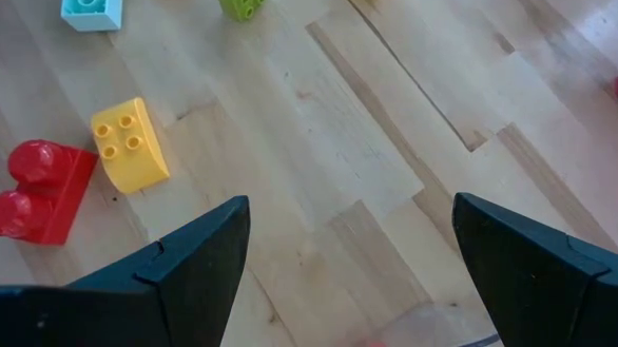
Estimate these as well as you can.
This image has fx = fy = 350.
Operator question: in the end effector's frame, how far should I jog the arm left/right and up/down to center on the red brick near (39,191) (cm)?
Left by 19.0 cm and down by 3.9 cm
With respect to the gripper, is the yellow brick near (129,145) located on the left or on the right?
Left
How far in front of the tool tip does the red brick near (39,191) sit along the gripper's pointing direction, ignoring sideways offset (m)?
0.094 m
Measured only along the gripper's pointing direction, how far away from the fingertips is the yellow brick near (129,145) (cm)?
11.7 cm
